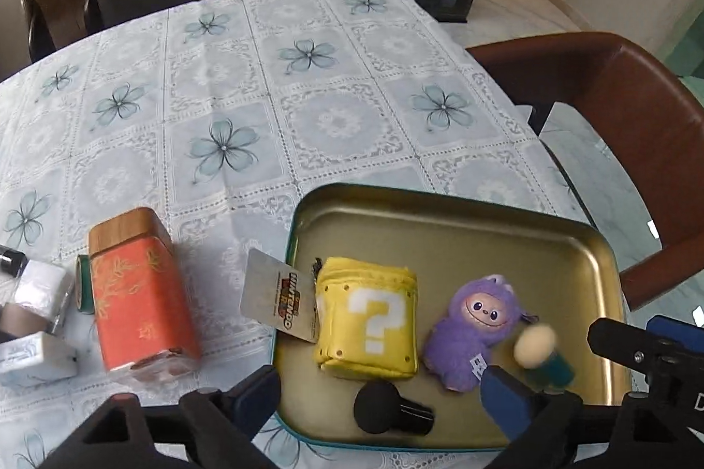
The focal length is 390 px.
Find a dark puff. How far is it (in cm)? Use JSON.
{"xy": [391, 407], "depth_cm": 25.4}
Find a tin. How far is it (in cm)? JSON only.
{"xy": [138, 294], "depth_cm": 22.4}
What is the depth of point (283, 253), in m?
0.32
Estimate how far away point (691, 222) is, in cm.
57.2
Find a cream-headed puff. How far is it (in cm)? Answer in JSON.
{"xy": [539, 350], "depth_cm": 28.1}
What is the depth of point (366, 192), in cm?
32.6
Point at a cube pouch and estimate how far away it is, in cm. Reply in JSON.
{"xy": [367, 319], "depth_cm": 23.9}
